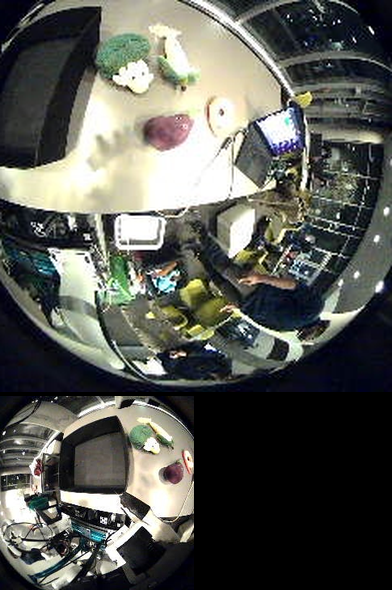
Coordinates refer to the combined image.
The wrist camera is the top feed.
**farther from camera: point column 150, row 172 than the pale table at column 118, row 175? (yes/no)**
Yes.

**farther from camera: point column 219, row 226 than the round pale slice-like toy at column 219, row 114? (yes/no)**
Yes.

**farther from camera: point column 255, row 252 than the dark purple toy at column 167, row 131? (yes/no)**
Yes.

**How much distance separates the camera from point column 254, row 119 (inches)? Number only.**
21.4

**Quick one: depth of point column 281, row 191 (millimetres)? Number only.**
1325

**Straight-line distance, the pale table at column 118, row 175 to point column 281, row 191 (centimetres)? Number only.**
161.9

